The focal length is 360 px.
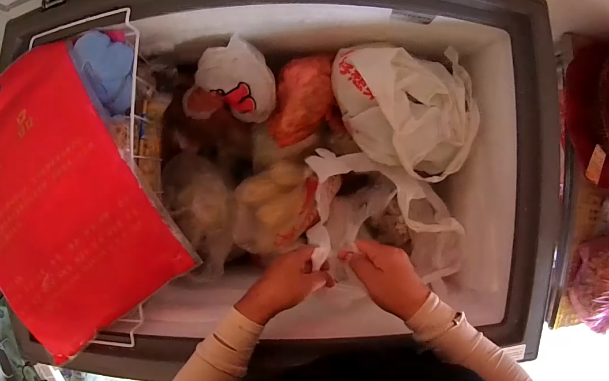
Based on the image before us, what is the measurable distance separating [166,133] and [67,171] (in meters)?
0.30

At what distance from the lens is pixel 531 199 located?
399 mm

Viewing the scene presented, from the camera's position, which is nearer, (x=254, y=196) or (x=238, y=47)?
(x=238, y=47)

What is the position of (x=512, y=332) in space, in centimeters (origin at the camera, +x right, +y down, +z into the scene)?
(29.7, 19.7, 41.3)

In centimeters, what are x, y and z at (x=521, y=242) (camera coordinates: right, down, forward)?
(28.9, 6.3, 40.8)

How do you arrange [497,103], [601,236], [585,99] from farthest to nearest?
1. [585,99]
2. [601,236]
3. [497,103]

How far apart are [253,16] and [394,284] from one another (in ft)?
1.28

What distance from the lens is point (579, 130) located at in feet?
2.00

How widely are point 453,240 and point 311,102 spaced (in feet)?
1.07

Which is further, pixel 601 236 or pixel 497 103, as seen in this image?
pixel 601 236

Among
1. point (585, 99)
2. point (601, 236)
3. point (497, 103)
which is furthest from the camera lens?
point (585, 99)

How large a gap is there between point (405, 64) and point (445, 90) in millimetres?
70

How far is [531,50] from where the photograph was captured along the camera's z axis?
1.266 feet

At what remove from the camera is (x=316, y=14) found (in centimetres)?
44.5

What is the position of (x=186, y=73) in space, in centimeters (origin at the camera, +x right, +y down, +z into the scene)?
(-22.9, -23.0, 63.7)

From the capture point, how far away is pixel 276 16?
0.45 m

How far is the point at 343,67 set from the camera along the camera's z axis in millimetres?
504

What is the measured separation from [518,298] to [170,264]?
0.47 meters

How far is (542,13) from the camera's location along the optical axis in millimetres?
371

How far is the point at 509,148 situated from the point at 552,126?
0.07 metres

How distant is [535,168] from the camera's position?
0.39 metres

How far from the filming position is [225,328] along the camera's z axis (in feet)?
1.14
